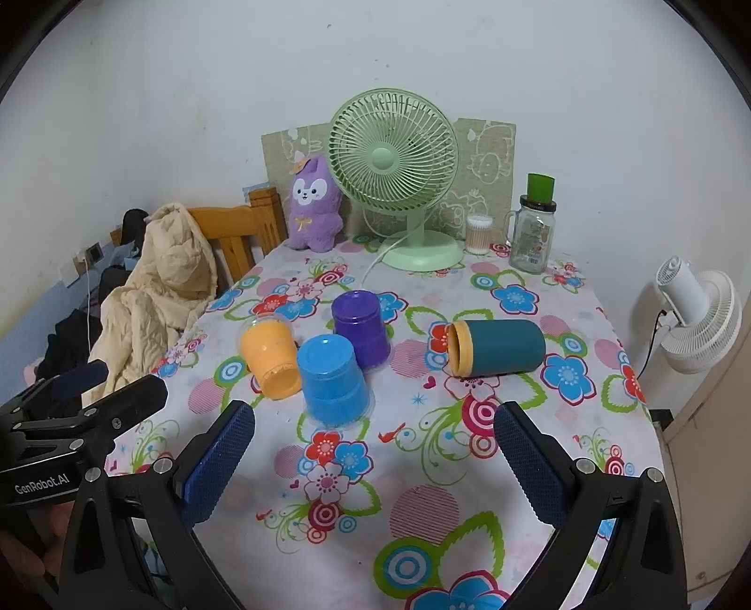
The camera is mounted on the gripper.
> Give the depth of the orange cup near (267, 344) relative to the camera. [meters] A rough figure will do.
It's 0.30m away.
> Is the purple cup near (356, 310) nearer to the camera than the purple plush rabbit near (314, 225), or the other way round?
Going with the purple cup.
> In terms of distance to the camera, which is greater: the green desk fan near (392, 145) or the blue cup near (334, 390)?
That would be the green desk fan.
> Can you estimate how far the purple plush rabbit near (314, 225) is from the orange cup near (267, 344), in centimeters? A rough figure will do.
The distance is about 38cm.
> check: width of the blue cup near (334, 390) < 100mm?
yes
